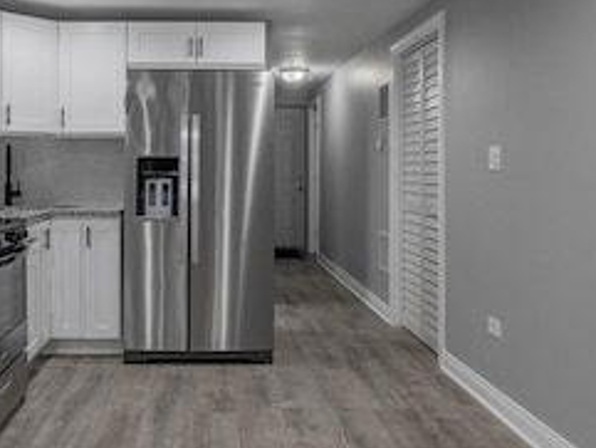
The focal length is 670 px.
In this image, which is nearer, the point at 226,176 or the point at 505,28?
the point at 505,28

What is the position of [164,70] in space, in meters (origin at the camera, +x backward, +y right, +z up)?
(-4.17, -0.88, 1.00)

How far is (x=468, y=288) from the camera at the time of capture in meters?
3.96

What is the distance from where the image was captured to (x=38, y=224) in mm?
4022

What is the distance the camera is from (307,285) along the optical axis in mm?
7322

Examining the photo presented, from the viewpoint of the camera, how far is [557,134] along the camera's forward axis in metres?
3.01

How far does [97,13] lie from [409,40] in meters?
2.23

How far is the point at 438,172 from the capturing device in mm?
4460

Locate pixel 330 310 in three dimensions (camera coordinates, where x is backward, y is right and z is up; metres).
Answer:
(-6.06, 0.24, -0.75)

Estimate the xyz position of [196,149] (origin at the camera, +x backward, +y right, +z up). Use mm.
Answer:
(-4203, -674, 486)

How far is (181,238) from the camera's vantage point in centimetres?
424

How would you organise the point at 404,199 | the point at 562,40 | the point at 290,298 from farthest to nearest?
the point at 290,298, the point at 404,199, the point at 562,40

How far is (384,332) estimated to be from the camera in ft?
17.4

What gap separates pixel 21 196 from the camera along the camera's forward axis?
473cm

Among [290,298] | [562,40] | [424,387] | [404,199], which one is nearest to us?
[562,40]

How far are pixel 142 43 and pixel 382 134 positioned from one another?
87.5 inches

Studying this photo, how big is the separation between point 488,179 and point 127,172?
2.15m

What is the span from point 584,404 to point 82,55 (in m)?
3.59

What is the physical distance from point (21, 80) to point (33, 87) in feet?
0.34

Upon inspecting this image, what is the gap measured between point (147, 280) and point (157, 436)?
1.32 meters

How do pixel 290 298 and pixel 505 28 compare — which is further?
pixel 290 298

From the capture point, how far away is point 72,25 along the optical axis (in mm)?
4392

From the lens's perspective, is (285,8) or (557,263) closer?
(557,263)
